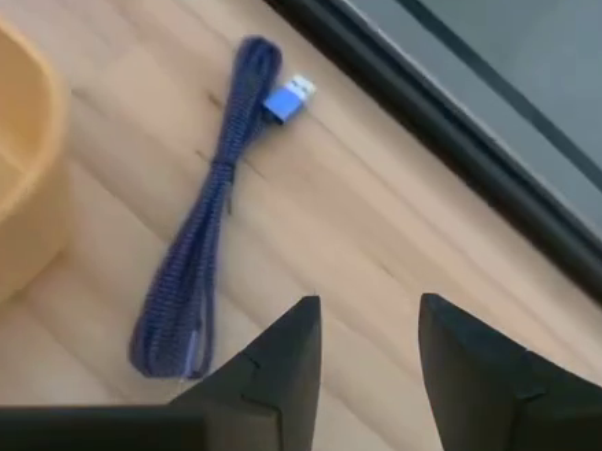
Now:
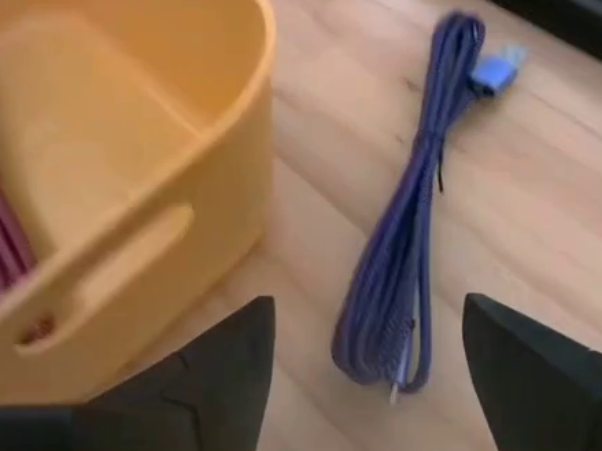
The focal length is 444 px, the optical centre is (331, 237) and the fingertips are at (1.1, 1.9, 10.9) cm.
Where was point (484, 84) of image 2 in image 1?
[275, 114]
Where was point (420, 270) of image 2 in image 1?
[207, 283]
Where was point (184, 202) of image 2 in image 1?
out of view
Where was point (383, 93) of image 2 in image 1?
[187, 107]
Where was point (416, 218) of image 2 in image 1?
[205, 240]
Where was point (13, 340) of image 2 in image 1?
out of view
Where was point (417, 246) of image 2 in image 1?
[204, 259]
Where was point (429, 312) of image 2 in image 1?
[214, 314]
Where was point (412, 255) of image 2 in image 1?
[199, 268]
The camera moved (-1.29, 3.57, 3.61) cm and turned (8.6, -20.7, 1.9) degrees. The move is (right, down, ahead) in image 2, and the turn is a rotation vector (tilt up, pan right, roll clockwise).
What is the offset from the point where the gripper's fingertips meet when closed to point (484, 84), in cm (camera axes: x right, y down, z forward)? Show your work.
In image 1: (275, 114)
Lens distortion: small
Corrected for the turn = (275, 114) rotated by (-8.6, 20.7, -1.9) degrees = (434, 182)
Parallax in y = 182 - 84 = 98 px
Pixels from centre = 182 - 237 = -55 px
Depth = (focal length · move down - pixels from centre · move ahead) / parallax = (444 · 3.57 - (-55) · 3.61) / 98 = (1585.08 - (-198.55)) / 98 = 1783.63 / 98 = 18.2 cm
Right of the camera = (x - centre x) · depth / focal length = (484 - 331) · 18.2 / 444 = 6.3 cm
Down from the camera = (y - centre y) · depth / focal length = (84 - 237) · 18.2 / 444 = -6.3 cm
Offset = (right, down, depth) - fingertips = (6.3, -6.3, 18.2) - (1.1, 1.9, 10.9) = (5.2, -8.2, 7.3) cm
Would closing now pinch that exact spot? no
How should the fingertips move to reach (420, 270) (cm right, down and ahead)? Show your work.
In image 1: (207, 283)
Lens distortion: small
Corrected for the turn = (207, 283) rotated by (-8.6, 20.7, -1.9) degrees = (372, 351)
Parallax in y = 351 - 270 = 81 px
Pixels from centre = 351 - 237 = 114 px
Depth = (focal length · move down - pixels from centre · move ahead) / parallax = (444 · 3.57 - 114 · 3.61) / 81 = (1585.08 - 411.54) / 81 = 1173.54 / 81 = 14.5 cm
Right of the camera = (x - centre x) · depth / focal length = (420 - 331) · 14.5 / 444 = 2.9 cm
Down from the camera = (y - centre y) · depth / focal length = (270 - 237) · 14.5 / 444 = 1.1 cm
Offset = (right, down, depth) - fingertips = (2.9, 1.1, 14.5) - (1.1, 1.9, 10.9) = (1.8, -0.8, 3.6) cm
Would closing now pinch that exact spot? no
